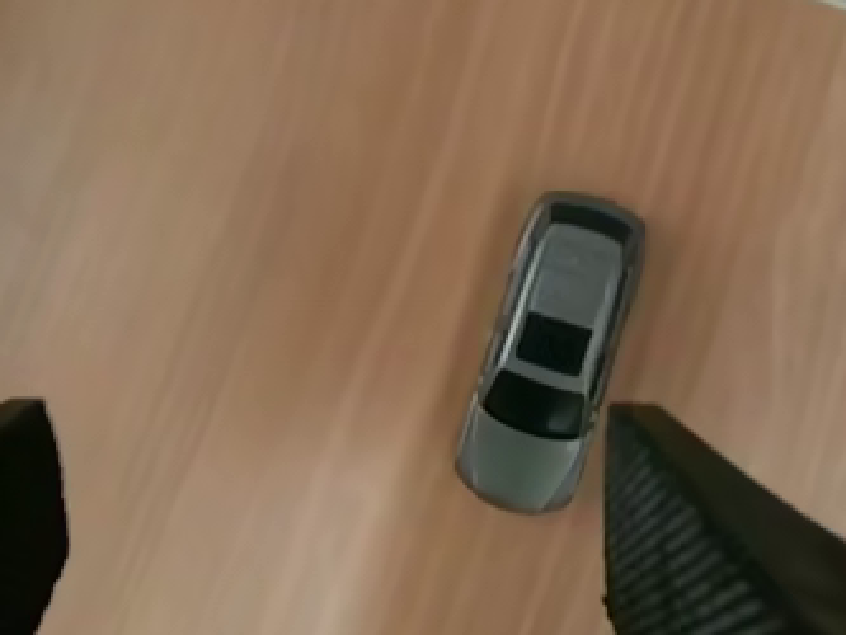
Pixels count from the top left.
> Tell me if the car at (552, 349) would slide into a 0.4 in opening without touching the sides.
No.
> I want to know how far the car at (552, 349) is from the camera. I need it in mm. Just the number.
198
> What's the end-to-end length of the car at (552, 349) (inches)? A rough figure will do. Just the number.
3
